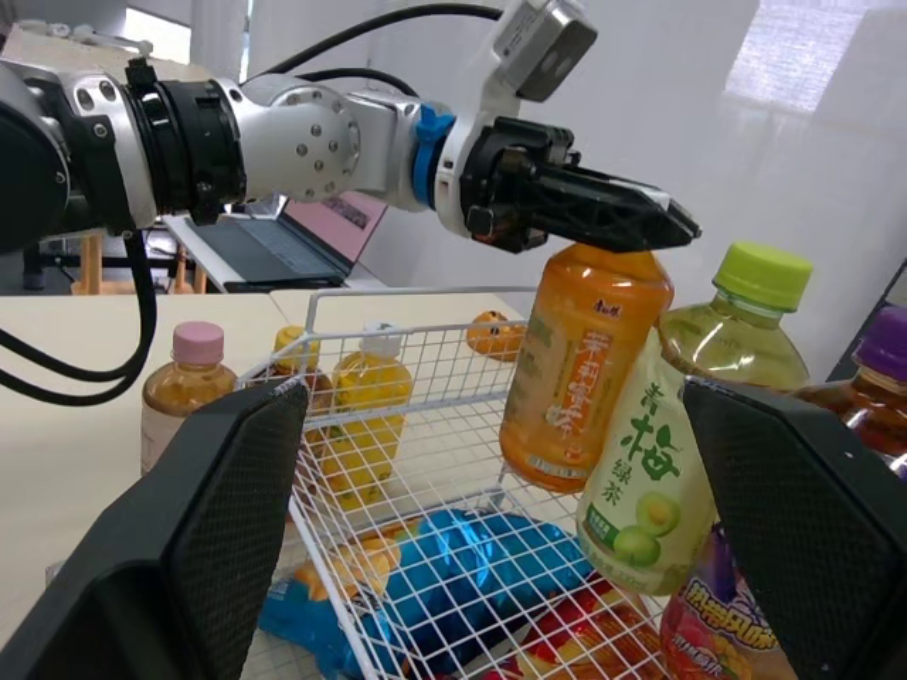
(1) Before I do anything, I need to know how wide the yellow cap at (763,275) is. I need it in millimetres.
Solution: 22 mm
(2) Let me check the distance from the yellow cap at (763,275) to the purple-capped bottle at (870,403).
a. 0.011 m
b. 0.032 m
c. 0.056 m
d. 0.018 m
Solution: c
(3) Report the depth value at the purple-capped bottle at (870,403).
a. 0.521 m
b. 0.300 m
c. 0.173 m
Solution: c
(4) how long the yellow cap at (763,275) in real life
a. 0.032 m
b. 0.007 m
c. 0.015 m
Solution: a
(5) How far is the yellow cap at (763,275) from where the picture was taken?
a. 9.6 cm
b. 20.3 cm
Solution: b
